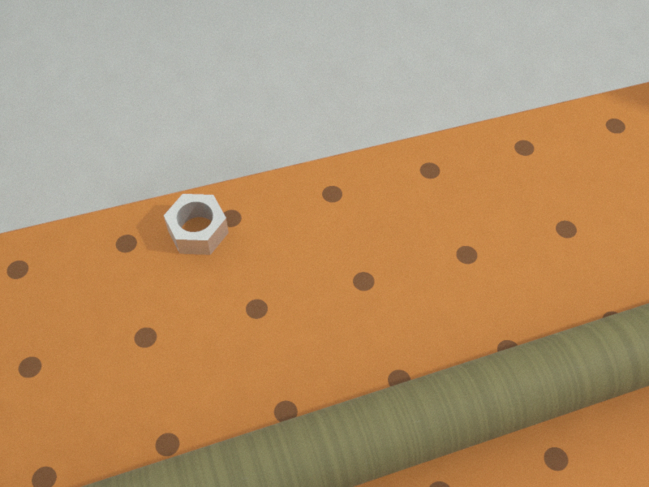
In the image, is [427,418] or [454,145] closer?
[427,418]

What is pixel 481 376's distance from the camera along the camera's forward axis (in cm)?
26.3

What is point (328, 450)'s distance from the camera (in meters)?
0.252

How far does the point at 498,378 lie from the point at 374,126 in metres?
1.244

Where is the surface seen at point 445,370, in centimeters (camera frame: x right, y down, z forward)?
(3.7, 3.9, 27.0)

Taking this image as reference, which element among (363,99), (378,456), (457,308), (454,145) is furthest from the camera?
(363,99)

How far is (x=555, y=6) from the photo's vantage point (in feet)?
5.354

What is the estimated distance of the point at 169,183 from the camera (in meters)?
1.420

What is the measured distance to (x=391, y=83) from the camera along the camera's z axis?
1.533 m

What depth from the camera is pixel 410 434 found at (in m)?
0.255

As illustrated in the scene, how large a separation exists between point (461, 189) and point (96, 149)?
3.978 feet

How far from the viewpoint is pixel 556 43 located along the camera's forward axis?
1583 millimetres

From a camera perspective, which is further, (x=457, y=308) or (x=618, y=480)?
(x=457, y=308)

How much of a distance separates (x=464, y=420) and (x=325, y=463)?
0.043 meters

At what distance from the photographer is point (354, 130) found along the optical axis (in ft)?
4.850

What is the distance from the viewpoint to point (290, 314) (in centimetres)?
30.2

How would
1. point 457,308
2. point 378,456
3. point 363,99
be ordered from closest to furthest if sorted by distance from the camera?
point 378,456 → point 457,308 → point 363,99

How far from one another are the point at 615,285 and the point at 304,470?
133 millimetres

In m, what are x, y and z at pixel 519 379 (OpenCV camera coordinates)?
(0.059, 0.041, 0.263)

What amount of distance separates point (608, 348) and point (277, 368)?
0.105 m

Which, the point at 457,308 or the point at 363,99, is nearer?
the point at 457,308

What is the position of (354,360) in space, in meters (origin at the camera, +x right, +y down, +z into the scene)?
(0.010, 0.039, 0.293)

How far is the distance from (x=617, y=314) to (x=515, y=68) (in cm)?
133.6
